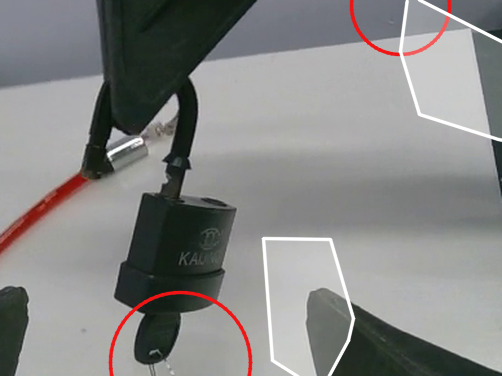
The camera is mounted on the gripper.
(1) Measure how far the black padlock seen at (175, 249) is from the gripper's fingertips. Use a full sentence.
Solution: From the end effector fingertips to the black padlock seen at (175, 249) it is 52 mm.
